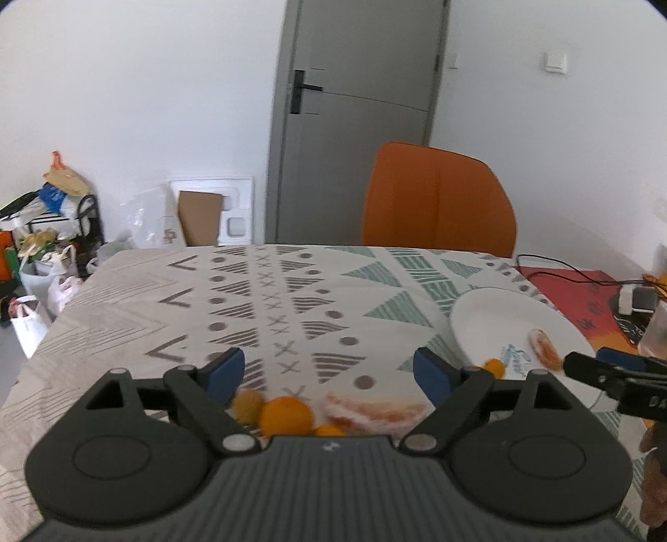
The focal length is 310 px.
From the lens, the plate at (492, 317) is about 0.347m away.
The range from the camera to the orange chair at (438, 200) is 0.775m.
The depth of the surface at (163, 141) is 1.311m.
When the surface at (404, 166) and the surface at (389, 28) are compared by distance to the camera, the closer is the surface at (404, 166).
